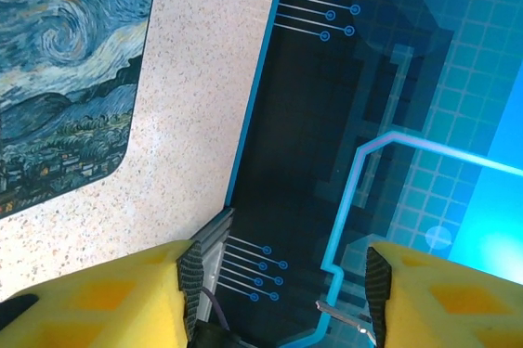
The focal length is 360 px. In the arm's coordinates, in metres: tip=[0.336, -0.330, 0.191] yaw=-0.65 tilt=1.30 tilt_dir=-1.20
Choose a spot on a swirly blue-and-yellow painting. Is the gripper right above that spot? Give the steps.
Swirly blue-and-yellow painting: at (53, 60)
Where the gripper would land: left of the picture
Gap right in the picture ≈ 0.040 m
Gap up in the picture ≈ -0.001 m
Picture right, in the arm's axes = (cos(yaw), sin(yaw)) = (cos(-0.65), sin(-0.65)) = (0.796, -0.605)
Picture up, in the arm's axes = (-sin(yaw), cos(yaw)) = (0.605, 0.796)
Move = gap right × picture right + gap up × picture up = 0.040 × (0.796, -0.605) + (-0.001) × (0.605, 0.796) = (0.031, -0.025) m
New position = tip + move = (0.336, -0.330) + (0.031, -0.025) = (0.367, -0.355) m
Distance to move = √(0.031² + (-0.025)²) = 0.040 m
Lined up (within 0.02 m)? 0.040 ≥ 0.02, so no
